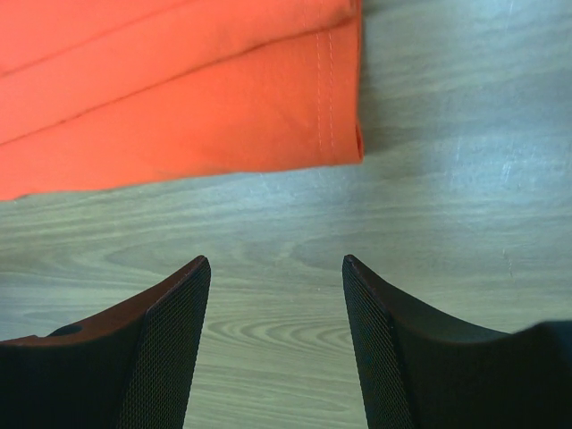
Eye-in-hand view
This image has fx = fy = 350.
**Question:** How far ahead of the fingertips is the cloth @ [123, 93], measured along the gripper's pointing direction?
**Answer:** 10.4 centimetres

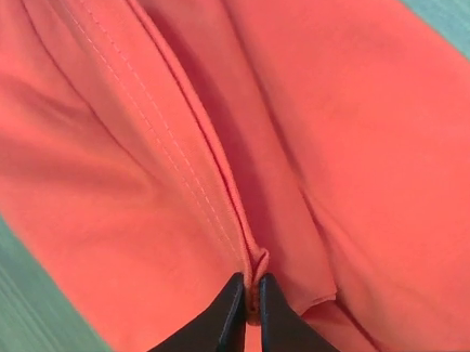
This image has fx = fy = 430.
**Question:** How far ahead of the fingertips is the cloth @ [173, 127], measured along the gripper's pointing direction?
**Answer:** 5.5 centimetres

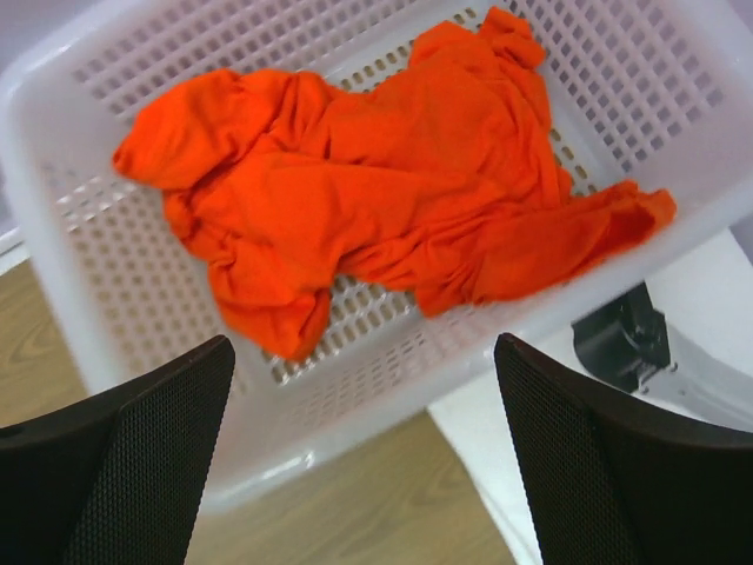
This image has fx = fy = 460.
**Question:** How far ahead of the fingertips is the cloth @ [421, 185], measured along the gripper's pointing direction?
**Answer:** 13.6 centimetres

